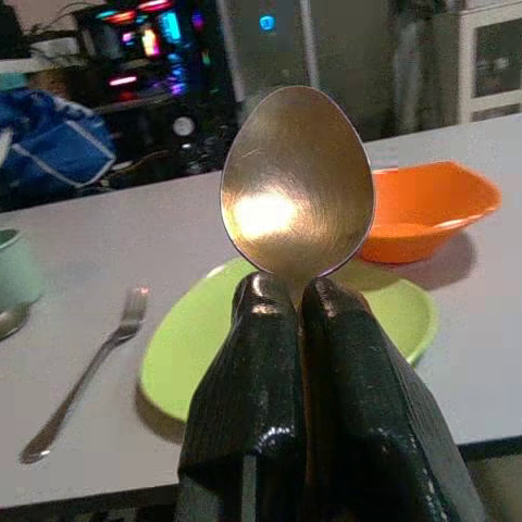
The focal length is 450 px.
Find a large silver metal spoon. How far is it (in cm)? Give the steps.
Position in the image: (296, 179)
Edge pixels: (225, 162), (373, 204)
Apparent span = sqrt((373 - 225)**2 + (204 - 162)**2) = 154 px
Actual span ~ 4.3 cm
Distance from the camera = focal length * actual span / apparent span = 450 * 4.3 / 154 = 12.6 cm
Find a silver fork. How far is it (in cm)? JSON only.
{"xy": [90, 370], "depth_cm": 37.0}
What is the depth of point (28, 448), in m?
0.307
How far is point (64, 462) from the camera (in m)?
0.291
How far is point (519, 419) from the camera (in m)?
0.254
